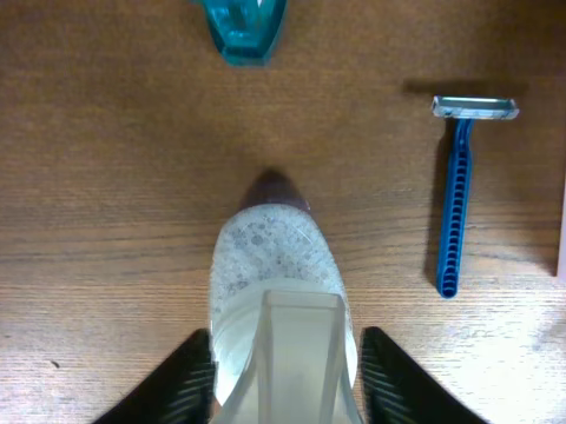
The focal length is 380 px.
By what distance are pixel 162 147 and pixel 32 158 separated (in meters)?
0.074

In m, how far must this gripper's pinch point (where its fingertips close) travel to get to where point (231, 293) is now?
0.028

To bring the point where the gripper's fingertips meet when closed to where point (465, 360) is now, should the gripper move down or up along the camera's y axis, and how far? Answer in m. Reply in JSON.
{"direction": "down", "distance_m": 0.061}

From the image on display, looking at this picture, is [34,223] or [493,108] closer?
[493,108]

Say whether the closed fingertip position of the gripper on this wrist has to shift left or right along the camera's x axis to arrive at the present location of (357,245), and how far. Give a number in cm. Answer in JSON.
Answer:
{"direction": "right", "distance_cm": 4.3}

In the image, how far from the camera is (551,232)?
224 mm

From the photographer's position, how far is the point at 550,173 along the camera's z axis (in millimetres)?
218

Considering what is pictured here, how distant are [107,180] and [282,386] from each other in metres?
0.188

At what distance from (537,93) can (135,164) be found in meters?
0.230

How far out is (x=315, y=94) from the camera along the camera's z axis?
0.690 feet

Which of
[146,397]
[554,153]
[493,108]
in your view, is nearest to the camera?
[146,397]

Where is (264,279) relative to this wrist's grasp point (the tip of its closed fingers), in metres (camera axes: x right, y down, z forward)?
(-0.006, -0.014, 0.019)

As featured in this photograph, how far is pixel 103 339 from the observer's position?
237mm

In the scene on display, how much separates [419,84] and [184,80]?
129 mm

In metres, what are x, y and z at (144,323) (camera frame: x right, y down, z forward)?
(-0.085, 0.068, 0.235)

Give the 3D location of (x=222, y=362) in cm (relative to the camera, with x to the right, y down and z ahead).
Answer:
(-1.6, 4.1, 10.4)

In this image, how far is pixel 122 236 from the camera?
22.5 cm

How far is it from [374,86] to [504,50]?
7.4 centimetres

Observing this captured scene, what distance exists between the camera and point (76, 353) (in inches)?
9.39

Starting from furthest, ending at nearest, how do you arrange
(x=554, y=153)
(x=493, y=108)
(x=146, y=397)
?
(x=554, y=153)
(x=493, y=108)
(x=146, y=397)

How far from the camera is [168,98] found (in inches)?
8.32

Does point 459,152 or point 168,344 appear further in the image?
point 168,344

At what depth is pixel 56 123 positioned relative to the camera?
0.214 meters

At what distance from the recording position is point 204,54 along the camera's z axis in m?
0.207

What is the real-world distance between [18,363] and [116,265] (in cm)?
9.2

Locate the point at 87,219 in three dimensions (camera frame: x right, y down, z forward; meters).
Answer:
(-0.113, 0.004, 0.224)

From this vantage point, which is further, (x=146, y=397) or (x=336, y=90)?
(x=336, y=90)
